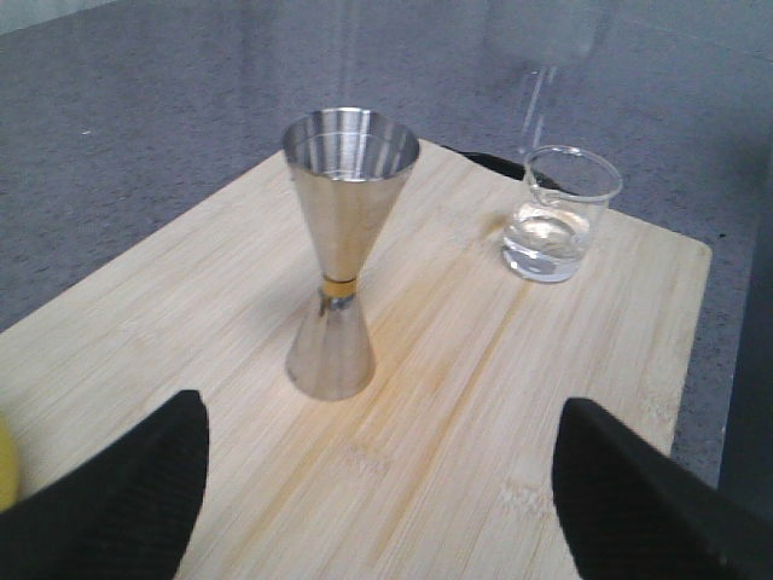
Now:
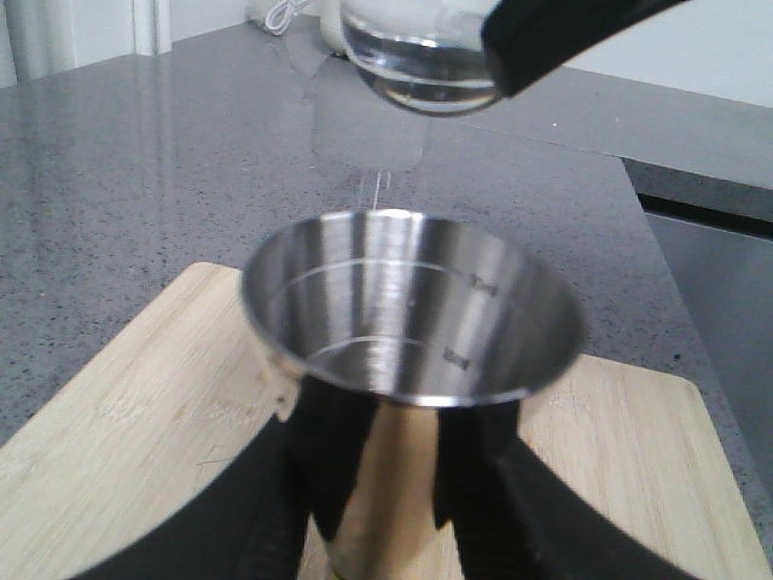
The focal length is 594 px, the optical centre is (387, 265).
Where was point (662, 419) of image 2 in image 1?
[662, 264]
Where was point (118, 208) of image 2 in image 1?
[297, 70]
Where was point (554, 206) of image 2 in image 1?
[678, 103]
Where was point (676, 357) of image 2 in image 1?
[721, 235]
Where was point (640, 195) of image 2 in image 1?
out of view
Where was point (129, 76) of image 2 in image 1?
out of view
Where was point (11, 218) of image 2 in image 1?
[225, 69]
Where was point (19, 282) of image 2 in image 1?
[227, 112]
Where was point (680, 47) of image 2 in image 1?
out of view
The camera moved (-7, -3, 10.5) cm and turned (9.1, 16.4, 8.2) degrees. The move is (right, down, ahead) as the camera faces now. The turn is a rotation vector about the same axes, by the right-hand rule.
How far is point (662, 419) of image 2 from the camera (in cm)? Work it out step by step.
Same point in image 1: (662, 264)
Lens distortion: small
Corrected for the turn = (662, 264) rotated by (-9.1, -16.4, -8.2) degrees = (480, 331)
Shift in x = 480 - 662 = -182 px
Pixels from centre = 480 - 387 = 93 px
Depth = (focal length * move right - pixels from centre * move ahead) / shift = (594 * (-7) - 93 * 10.5) / (-182) = (-4158 - 976.5) / (-182) = -5134.5 / (-182) = 28.2 cm
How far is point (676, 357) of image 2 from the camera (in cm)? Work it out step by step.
Same point in image 1: (721, 235)
Lens distortion: small
Corrected for the turn = (721, 235) rotated by (-9.1, -16.4, -8.2) degrees = (523, 297)
Shift in x = 523 - 676 = -153 px
Pixels from centre = 523 - 387 = 136 px
Depth = (focal length * move right - pixels from centre * move ahead) / shift = (594 * (-7) - 136 * 10.5) / (-153) = (-4158 - 1428) / (-153) = -5586 / (-153) = 36.5 cm
